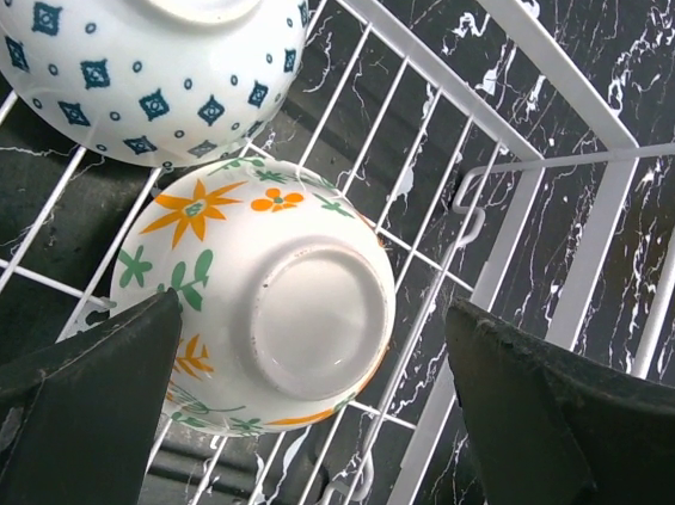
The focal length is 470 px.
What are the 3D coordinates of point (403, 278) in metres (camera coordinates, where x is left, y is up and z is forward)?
(-0.042, -0.017, 0.304)

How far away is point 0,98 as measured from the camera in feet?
0.611

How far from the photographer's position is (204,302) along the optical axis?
136 mm

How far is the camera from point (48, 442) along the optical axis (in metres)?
0.076

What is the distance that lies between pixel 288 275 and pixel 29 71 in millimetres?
101

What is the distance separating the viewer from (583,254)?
0.232m

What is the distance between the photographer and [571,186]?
391 mm

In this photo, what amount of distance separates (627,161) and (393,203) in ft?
0.411

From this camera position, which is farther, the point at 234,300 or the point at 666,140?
the point at 666,140

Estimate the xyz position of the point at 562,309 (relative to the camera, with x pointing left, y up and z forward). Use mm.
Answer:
(-107, -27, 227)

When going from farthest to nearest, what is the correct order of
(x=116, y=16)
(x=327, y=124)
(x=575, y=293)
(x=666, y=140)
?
(x=666, y=140), (x=327, y=124), (x=575, y=293), (x=116, y=16)

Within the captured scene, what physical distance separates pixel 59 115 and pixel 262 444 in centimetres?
19.4

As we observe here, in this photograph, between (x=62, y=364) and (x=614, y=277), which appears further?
(x=614, y=277)

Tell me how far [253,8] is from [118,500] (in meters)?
0.135

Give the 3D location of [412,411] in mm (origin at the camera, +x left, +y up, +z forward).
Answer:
(-50, -105, 314)

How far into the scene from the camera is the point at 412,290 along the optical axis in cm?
30.8

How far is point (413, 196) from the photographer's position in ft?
1.000

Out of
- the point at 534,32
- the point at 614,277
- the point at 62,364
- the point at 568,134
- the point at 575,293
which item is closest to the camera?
the point at 62,364

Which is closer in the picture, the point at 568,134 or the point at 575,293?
the point at 575,293

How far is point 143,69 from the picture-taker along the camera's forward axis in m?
0.134

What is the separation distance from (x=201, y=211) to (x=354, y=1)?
0.443 ft

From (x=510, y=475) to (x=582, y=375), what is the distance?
2.9 cm

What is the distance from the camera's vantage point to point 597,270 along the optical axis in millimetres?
223
